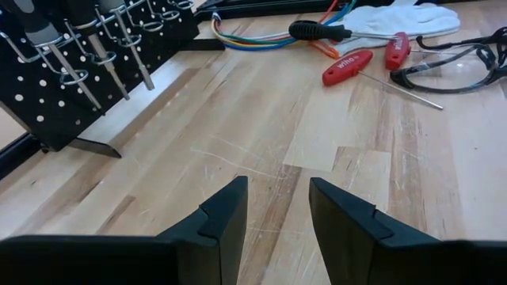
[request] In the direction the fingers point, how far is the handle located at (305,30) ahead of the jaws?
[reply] The handle located at (305,30): 0.312 meters.
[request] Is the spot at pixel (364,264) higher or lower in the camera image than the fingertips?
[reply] In the camera image, the spot at pixel (364,264) appears lower than the fingertips.
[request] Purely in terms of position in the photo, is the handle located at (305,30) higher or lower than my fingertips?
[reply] The handle located at (305,30) is higher in the photo.
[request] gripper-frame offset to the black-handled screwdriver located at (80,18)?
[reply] Shift 0.179 meters left, 0.086 meters up and 0.172 meters forward.
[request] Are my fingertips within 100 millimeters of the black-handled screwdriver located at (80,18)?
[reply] No
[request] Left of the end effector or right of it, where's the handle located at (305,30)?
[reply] Right, I think.
